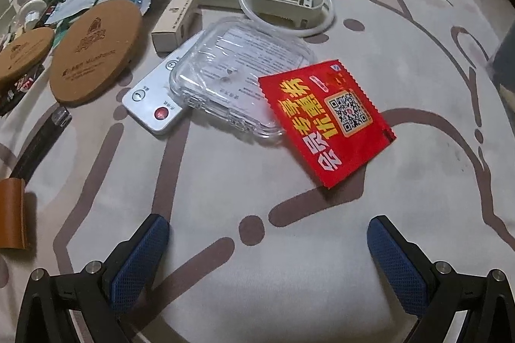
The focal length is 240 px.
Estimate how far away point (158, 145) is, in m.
0.119
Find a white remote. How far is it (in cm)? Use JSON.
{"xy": [149, 101], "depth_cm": 12.4}
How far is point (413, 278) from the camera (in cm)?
6.3
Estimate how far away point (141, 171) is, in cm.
11.3
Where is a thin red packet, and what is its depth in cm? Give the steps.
Pixel: (319, 103)
Opposite edges: (293, 70), (363, 164)
Span in the image = √((363 − 293)² + (164 − 70)²) = 117 px
Real span ≈ 6.4 cm
Distance = focal length × real span ÷ span in the image = 240 × 6.4 ÷ 117 = 13.1 cm
